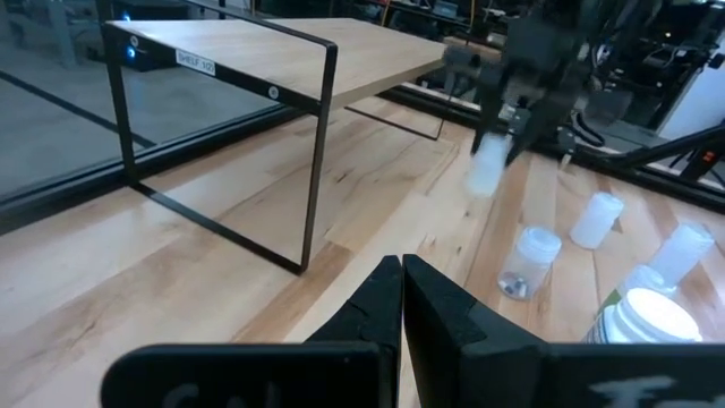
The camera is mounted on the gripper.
Q: How far does the white cap at (539,243) sit from the gripper fingertips?
A: 242 mm
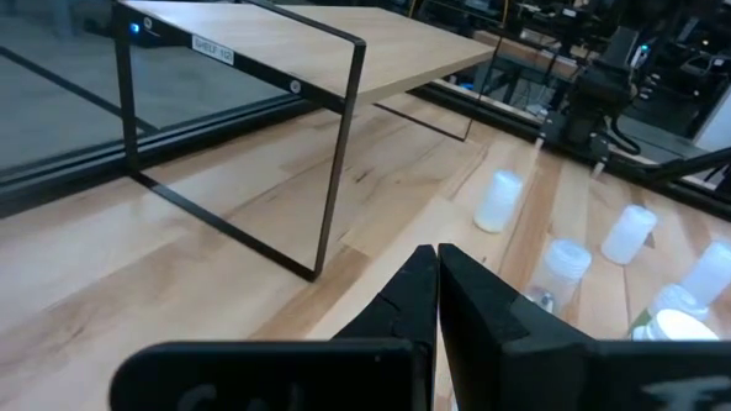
Q: How far does the white cap at (568,258) sit from the gripper fingertips?
A: 246 mm
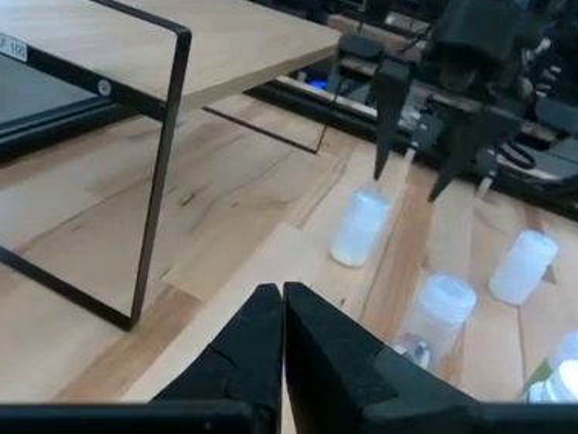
Q: How far does the bottle at (517,276) sit from the gripper fingertips?
A: 403 mm
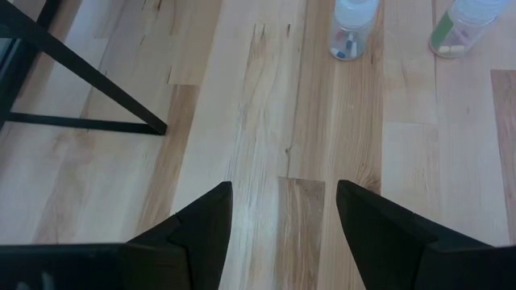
Q: How far does the white cap at (355,11) sit from the gripper fingertips?
A: 167 mm
